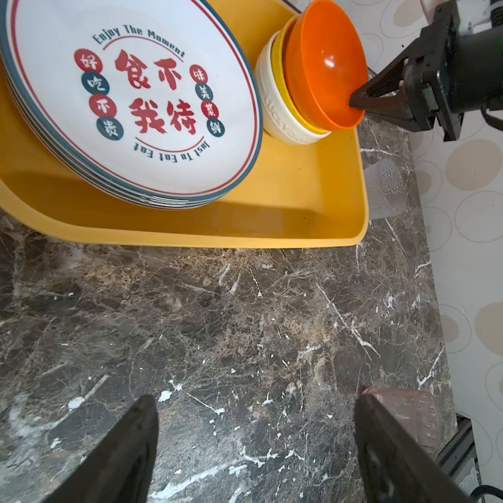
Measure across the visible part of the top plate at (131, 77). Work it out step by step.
Real size ≈ 19.1 cm
Edges: (23, 100), (257, 100)
Size in the image = 257 - 23 = 234 px
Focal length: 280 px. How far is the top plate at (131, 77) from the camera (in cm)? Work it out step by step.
Depth = focal length * real size / size in the image = 280 * 19.1 / 234 = 22.9 cm
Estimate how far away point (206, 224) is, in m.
0.277
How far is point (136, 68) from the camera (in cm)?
23.2
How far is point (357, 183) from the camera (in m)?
0.348
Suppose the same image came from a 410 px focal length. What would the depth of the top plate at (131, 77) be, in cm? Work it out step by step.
Depth = focal length * real size / size in the image = 410 * 19.1 / 234 = 33.5 cm
